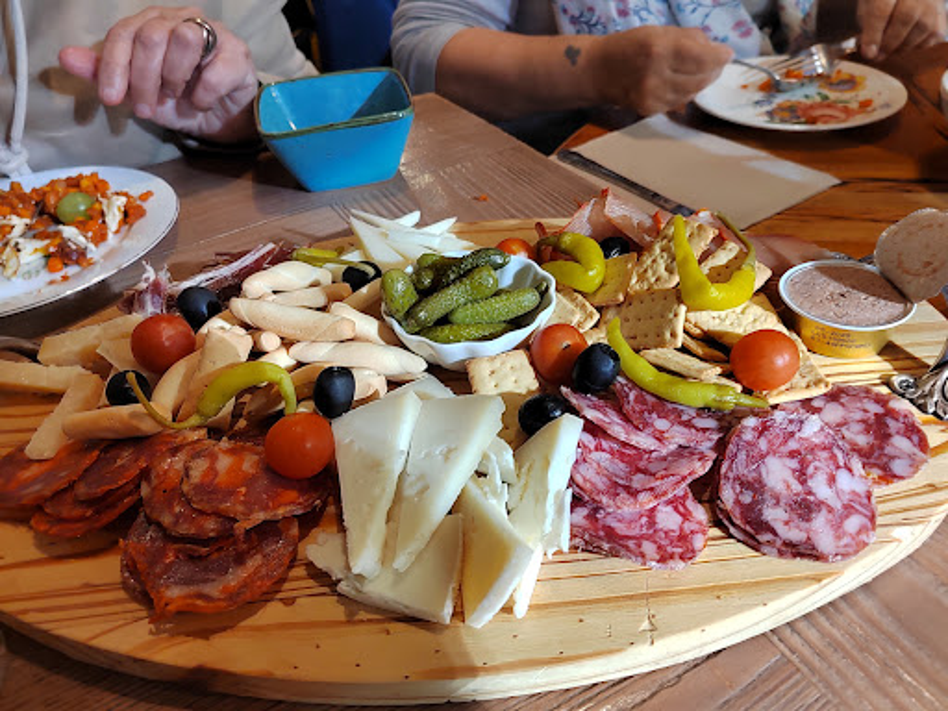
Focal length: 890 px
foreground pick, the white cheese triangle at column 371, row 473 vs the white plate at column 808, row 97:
the white cheese triangle
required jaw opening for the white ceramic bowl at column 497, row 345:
3.0 inches
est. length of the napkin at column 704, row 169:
7.6 inches
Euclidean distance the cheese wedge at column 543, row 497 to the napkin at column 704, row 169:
14.9 inches
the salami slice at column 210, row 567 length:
2.5 inches
